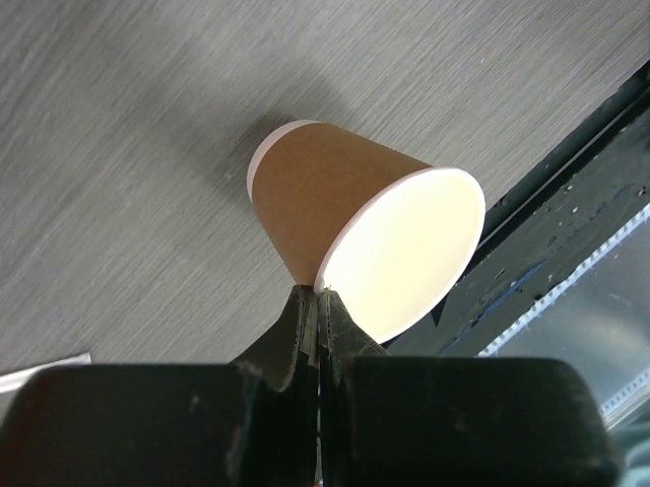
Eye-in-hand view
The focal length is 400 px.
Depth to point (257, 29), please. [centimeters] 20.0 cm
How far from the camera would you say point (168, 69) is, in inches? 7.6 in
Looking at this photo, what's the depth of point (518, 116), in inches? 11.2 in
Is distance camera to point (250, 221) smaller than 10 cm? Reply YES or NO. NO
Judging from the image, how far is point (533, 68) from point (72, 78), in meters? 0.276 m
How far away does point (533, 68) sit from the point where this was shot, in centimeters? 26.9 cm
